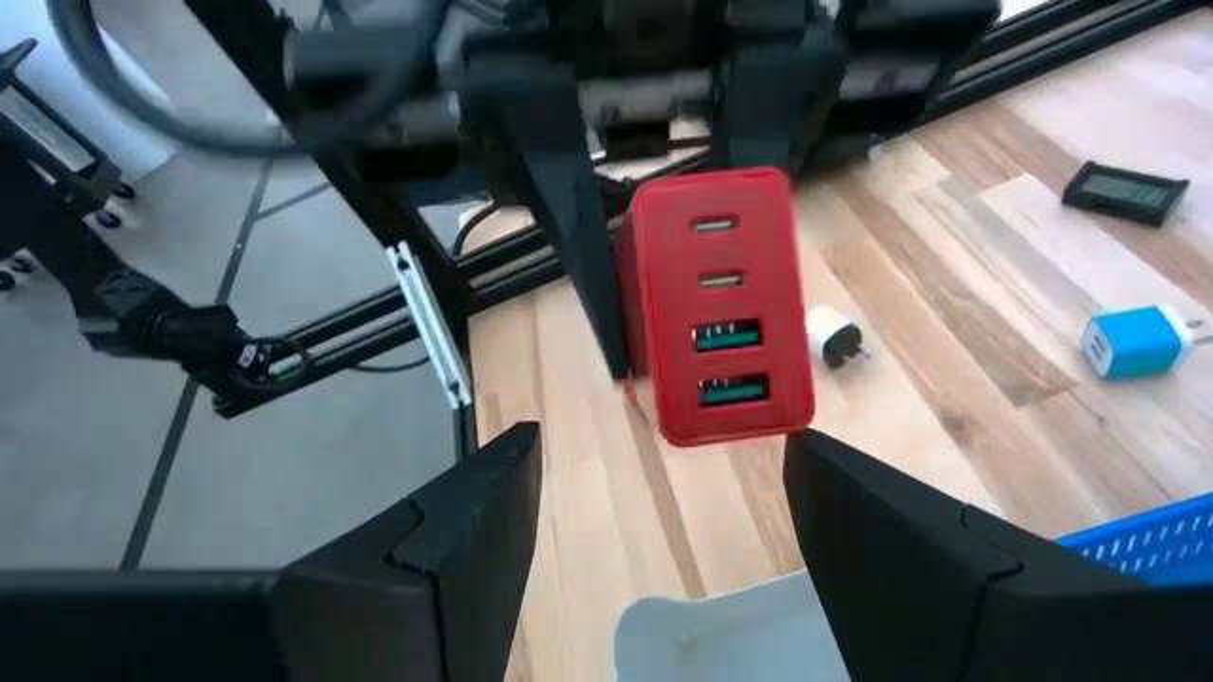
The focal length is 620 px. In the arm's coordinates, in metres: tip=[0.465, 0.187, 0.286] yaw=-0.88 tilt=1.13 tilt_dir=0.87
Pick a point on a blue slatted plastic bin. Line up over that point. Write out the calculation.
Blue slatted plastic bin: at (1157, 546)
Spot straight below the gripper: (666, 449)
Offset right in the picture ≈ 0.171 m
Offset up in the picture ≈ 0.067 m (measured parallel to the ground, though from here the point appears below the landing spot)
Picture right, in the arm's axes = (cos(yaw), sin(yaw)) = (cos(-0.88), sin(-0.88)) = (0.637, -0.771)
Picture up, in the arm's axes = (-sin(yaw), cos(yaw)) = (0.771, 0.637)
Move = offset right × picture right + offset up × picture up = 0.171 × (0.637, -0.771) + 0.067 × (0.771, 0.637) = (0.161, -0.089) m
Goal = tip + move = (0.465, 0.187) + (0.161, -0.089) = (0.626, 0.098) m
Length of the move = √(0.161² + (-0.089)²) = 0.184 m
Lined up before moving (within 0.02 m)? 0.184 ≥ 0.02, so no
